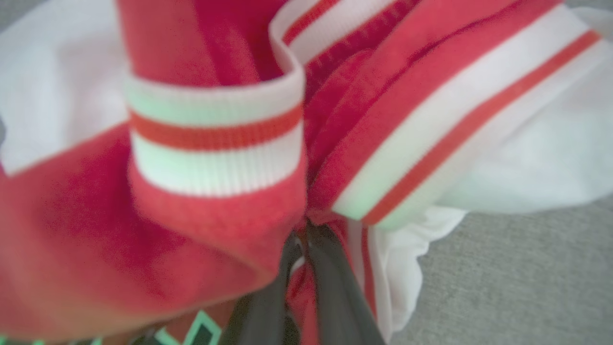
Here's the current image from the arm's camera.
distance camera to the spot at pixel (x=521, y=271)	88 mm
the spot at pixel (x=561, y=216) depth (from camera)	89 mm
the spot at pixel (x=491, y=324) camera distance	87 mm
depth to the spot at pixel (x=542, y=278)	88 mm
